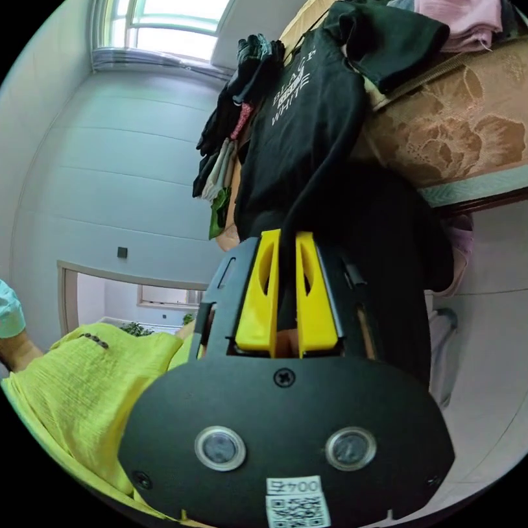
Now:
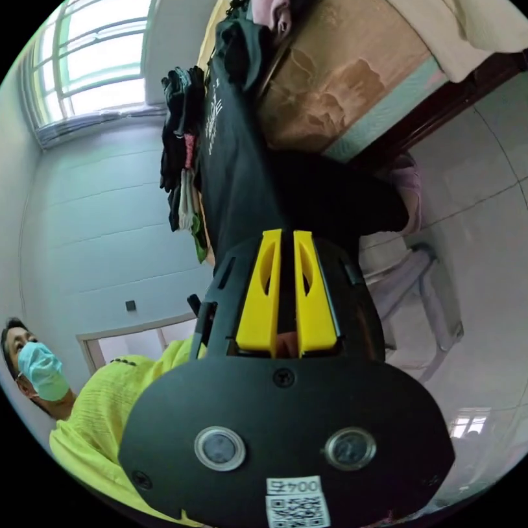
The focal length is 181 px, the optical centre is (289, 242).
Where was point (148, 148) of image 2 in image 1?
[196, 106]
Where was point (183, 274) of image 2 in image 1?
[187, 242]
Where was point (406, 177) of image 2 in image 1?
[462, 239]
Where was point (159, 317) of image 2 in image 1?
[147, 275]
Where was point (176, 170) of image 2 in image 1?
[220, 137]
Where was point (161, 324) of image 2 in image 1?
[145, 282]
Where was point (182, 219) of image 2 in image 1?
[208, 188]
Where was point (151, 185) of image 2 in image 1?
[186, 143]
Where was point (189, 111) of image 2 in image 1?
[258, 81]
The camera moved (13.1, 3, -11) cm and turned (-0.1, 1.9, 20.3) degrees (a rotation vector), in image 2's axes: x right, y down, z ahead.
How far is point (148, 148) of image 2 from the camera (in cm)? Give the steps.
In image 1: (196, 106)
Lens distortion: too large to triangulate
Estimated depth: about 232.3 cm
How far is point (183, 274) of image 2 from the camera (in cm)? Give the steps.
In image 1: (187, 242)
Lens distortion: too large to triangulate
Estimated depth: about 219.7 cm
